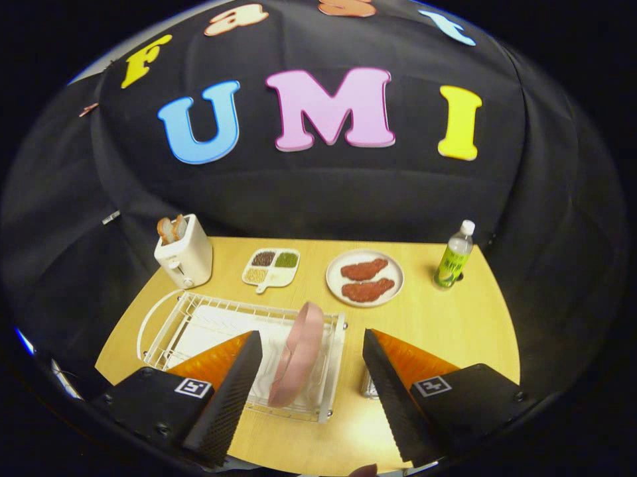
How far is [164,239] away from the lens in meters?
0.500

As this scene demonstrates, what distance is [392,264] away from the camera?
571 millimetres

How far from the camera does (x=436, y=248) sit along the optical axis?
62.9cm

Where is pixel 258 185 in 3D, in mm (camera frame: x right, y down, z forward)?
(-194, -200, 669)

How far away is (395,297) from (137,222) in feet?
3.589

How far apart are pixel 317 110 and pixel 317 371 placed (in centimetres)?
71.2

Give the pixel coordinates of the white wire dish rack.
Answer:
[199, 318]

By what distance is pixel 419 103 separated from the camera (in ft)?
1.477

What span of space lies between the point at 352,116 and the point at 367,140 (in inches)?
3.54

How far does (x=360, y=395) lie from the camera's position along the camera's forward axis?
292 millimetres

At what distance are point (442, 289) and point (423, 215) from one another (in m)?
0.322

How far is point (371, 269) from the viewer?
0.555m

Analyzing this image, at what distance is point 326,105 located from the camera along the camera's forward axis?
0.488m

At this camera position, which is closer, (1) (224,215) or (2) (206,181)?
(2) (206,181)

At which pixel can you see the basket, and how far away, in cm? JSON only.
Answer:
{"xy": [336, 360], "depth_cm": 33.8}

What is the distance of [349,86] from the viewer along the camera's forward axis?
0.443 metres

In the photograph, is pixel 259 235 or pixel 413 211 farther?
pixel 259 235

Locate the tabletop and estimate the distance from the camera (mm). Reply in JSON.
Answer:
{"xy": [451, 324], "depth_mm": 398}

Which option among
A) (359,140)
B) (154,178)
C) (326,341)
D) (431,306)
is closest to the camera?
(326,341)

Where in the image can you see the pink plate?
(299,354)

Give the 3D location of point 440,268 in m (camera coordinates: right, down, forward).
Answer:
(0.303, 0.082, 0.473)
